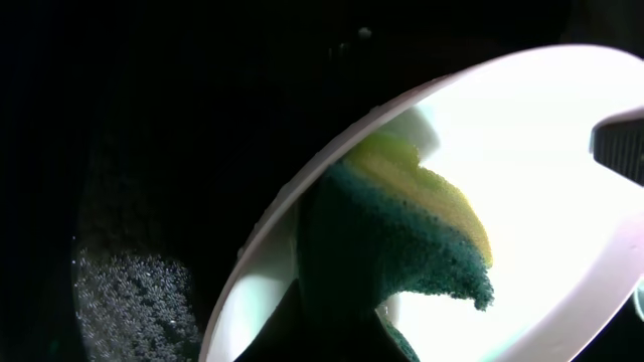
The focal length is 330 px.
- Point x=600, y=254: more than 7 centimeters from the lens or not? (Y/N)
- Y
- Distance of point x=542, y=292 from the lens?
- 15.9 centimeters
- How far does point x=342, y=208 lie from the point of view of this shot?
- 7.8 centimeters
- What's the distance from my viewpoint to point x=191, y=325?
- 10.5 centimeters
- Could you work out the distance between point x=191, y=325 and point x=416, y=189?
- 8.3 centimeters
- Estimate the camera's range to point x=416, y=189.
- 7.8 centimeters
